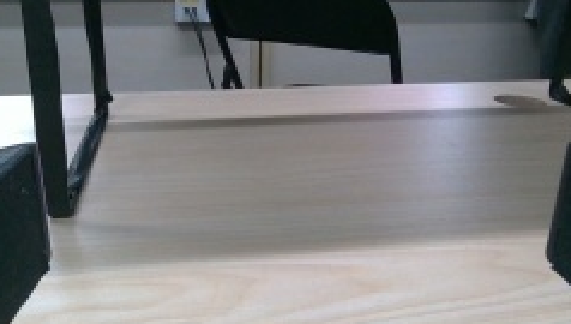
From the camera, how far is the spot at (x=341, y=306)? 0.266 m
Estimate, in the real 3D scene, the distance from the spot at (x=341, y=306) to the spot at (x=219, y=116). 0.330 m
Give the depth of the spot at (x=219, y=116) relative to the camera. 0.557 m
